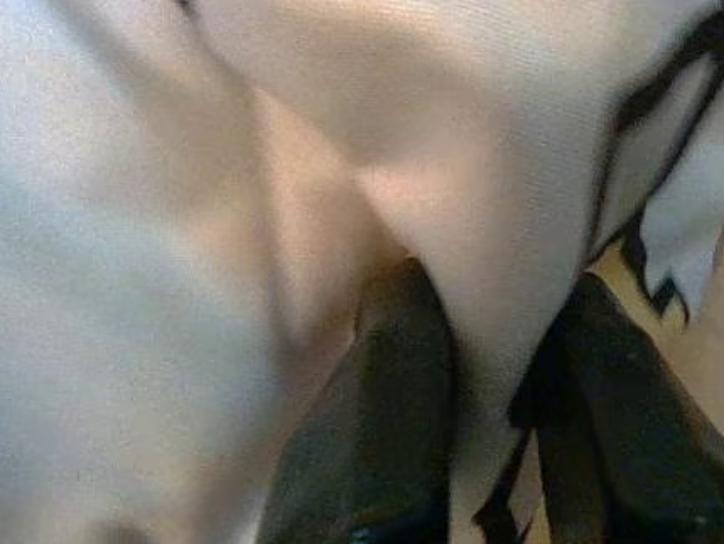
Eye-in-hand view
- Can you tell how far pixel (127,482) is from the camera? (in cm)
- 8.6 centimeters.
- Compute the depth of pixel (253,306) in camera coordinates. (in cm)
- 8.5 centimeters.
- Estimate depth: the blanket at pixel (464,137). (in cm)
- 6.2 centimeters.
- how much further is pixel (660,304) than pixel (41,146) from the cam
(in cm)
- 5.6 centimeters.
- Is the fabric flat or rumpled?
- Rumpled, with folds
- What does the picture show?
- A close-up of pale, draped fabric with dark edging, and two dark gripper fingers reaching in from the bottom.
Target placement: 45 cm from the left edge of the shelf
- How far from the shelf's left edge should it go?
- It should go 45 cm from the left edge of the shelf.
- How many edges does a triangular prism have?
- Nine
